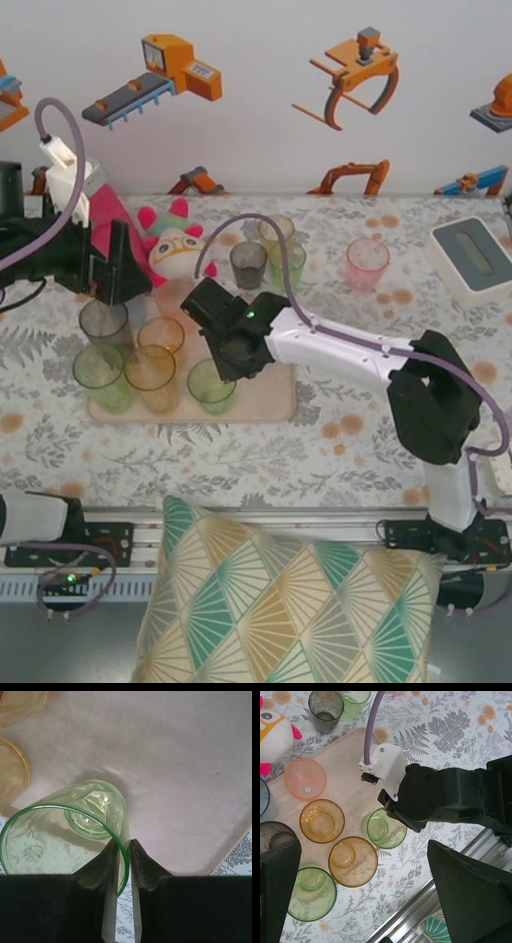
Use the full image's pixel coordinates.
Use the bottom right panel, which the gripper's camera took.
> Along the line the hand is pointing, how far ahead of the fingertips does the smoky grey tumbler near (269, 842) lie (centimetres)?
approx. 15.4 centimetres
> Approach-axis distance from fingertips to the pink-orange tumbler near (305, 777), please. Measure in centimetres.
approx. 28.3 centimetres
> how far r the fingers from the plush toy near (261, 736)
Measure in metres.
approx. 0.347 metres
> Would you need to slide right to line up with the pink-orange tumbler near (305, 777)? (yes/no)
no
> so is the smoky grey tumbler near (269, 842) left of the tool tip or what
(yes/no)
yes
